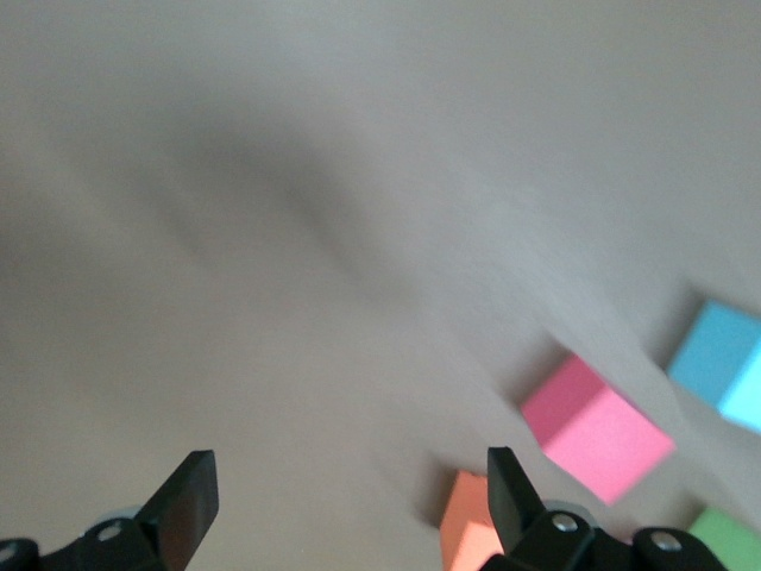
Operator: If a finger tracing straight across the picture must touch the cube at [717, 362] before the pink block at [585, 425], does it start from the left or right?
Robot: Right
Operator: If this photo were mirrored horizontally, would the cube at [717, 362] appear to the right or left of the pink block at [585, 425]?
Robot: Left
